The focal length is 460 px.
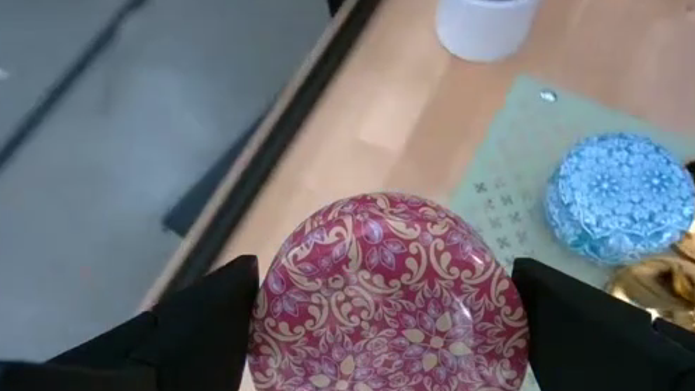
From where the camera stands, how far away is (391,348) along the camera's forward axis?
9.7cm

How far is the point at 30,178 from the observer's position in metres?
1.473

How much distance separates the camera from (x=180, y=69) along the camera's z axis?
1627mm

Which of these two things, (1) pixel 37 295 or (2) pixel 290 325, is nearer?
(2) pixel 290 325

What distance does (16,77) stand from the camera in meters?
1.656

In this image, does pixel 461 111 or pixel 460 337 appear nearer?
pixel 460 337

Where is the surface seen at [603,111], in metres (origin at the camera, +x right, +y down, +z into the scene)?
(0.162, -0.053, 0.287)

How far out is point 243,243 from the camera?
40.8 centimetres

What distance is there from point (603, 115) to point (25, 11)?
221.0 cm

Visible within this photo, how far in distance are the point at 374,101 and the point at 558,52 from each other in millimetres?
200

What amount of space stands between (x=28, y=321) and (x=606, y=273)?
4.955 ft

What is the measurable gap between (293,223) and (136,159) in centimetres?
125.8

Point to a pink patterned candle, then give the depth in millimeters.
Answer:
[387, 313], 96 millimeters

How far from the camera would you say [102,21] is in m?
1.749

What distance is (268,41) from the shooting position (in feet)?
5.425

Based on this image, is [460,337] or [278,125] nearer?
[460,337]

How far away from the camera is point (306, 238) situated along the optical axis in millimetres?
96

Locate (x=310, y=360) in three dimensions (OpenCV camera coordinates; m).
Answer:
(-0.008, 0.036, 0.097)
